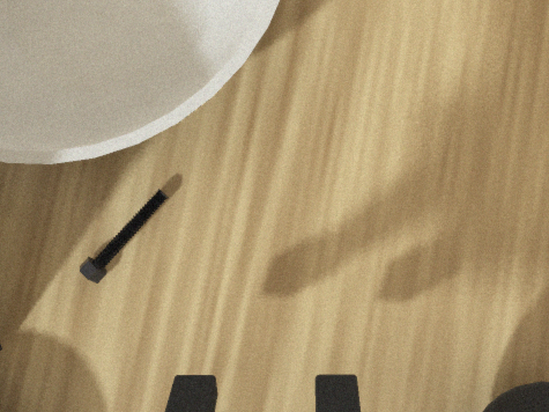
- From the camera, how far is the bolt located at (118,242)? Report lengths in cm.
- Its depth is about 15.2 cm.
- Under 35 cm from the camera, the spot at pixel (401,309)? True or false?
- True.
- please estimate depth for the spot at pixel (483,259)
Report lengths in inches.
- The depth is 5.8 in.
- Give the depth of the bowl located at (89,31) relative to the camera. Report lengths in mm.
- Roughly 162 mm from the viewpoint.
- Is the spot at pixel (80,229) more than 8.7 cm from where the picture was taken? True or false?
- True.
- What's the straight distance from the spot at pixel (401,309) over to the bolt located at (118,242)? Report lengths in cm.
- I'd say 8.0 cm.
